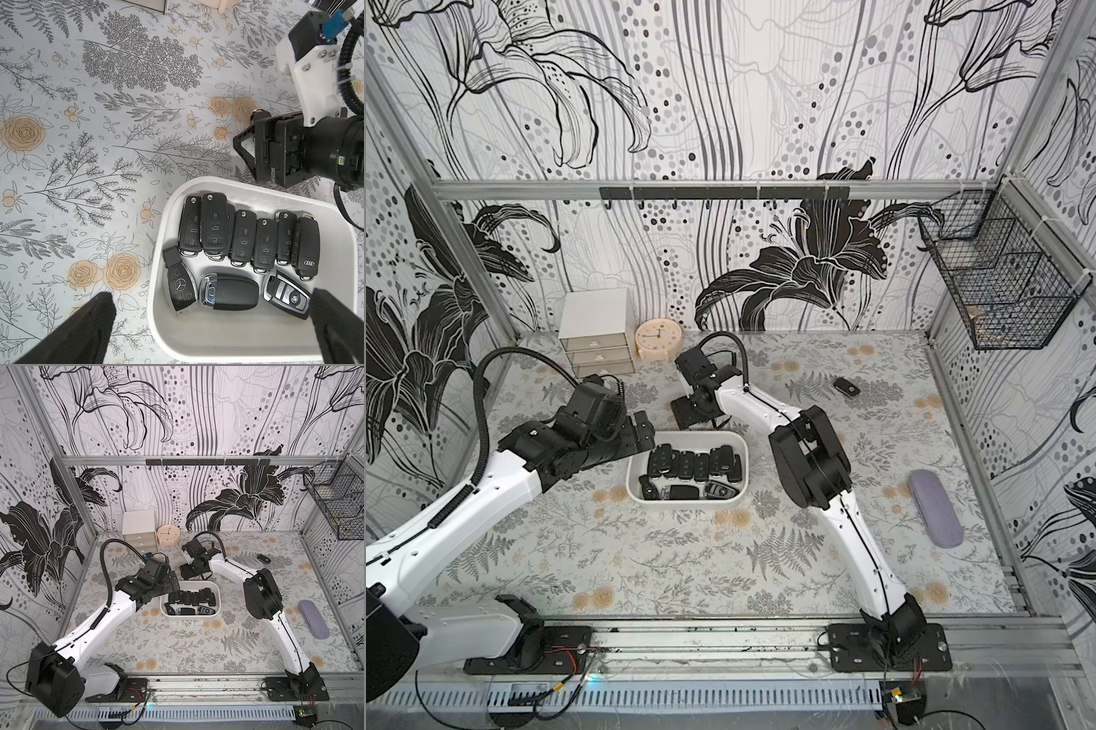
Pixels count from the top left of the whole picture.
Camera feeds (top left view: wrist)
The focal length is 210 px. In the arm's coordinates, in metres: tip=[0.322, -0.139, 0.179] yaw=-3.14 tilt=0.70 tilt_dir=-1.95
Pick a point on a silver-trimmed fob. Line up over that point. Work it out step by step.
Silver-trimmed fob: at (287, 294)
Spot straight below the gripper: (168, 252)
Gap right in the picture ≈ 0.160 m
Gap up in the picture ≈ -0.058 m
Picture right, in the arm's axes = (cos(yaw), sin(yaw)) = (cos(-3.14), sin(-3.14)) = (-1.000, -0.002)
Picture up, in the arm's axes = (-sin(yaw), cos(yaw)) = (0.002, -1.000)
Move = gap right × picture right + gap up × picture up = 0.160 × (-1.000, -0.002) + (-0.058) × (0.002, -1.000) = (-0.160, 0.058) m
Goal = tip + move = (0.322, -0.139) + (-0.160, 0.058) = (0.162, -0.081) m
Distance to move = √((-0.160)² + 0.058²) = 0.170 m
Already lined up (within 0.02 m)? 0.170 ≥ 0.02, so no
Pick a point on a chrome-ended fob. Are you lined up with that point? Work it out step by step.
Chrome-ended fob: at (228, 291)
Spot straight below the gripper: (168, 252)
Gap right in the picture ≈ 0.075 m
Gap up in the picture ≈ -0.048 m
Picture right, in the arm's axes = (cos(yaw), sin(yaw)) = (cos(-3.14), sin(-3.14)) = (-1.000, -0.002)
Picture up, in the arm's axes = (-sin(yaw), cos(yaw)) = (0.002, -1.000)
Move = gap right × picture right + gap up × picture up = 0.075 × (-1.000, -0.002) + (-0.048) × (0.002, -1.000) = (-0.075, 0.048) m
Goal = tip + move = (0.322, -0.139) + (-0.075, 0.048) = (0.247, -0.091) m
Distance to move = √((-0.075)² + 0.048²) = 0.089 m
Lined up (within 0.02 m)? 0.089 ≥ 0.02, so no
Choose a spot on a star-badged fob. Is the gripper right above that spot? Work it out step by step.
Star-badged fob: at (180, 288)
Spot straight below the gripper: (168, 252)
Gap right in the picture ≈ 0.015 m
Gap up in the picture ≈ -0.039 m
Picture right, in the arm's axes = (cos(yaw), sin(yaw)) = (cos(-3.14), sin(-3.14)) = (-1.000, -0.002)
Picture up, in the arm's axes = (-sin(yaw), cos(yaw)) = (0.002, -1.000)
Move = gap right × picture right + gap up × picture up = 0.015 × (-1.000, -0.002) + (-0.039) × (0.002, -1.000) = (-0.015, 0.039) m
Goal = tip + move = (0.322, -0.139) + (-0.015, 0.039) = (0.307, -0.100) m
Distance to move = √((-0.015)² + 0.039²) = 0.042 m
Lined up (within 0.02 m)? 0.042 ≥ 0.02, so no
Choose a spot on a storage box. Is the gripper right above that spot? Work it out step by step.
Storage box: at (228, 336)
Spot straight below the gripper: (168, 252)
Gap right in the picture ≈ 0.066 m
Gap up in the picture ≈ -0.085 m
Picture right, in the arm's axes = (cos(yaw), sin(yaw)) = (cos(-3.14), sin(-3.14)) = (-1.000, -0.002)
Picture up, in the arm's axes = (-sin(yaw), cos(yaw)) = (0.002, -1.000)
Move = gap right × picture right + gap up × picture up = 0.066 × (-1.000, -0.002) + (-0.085) × (0.002, -1.000) = (-0.066, 0.085) m
Goal = tip + move = (0.322, -0.139) + (-0.066, 0.085) = (0.256, -0.054) m
Distance to move = √((-0.066)² + 0.085²) = 0.108 m
Lined up (within 0.02 m)? 0.108 ≥ 0.02, so no
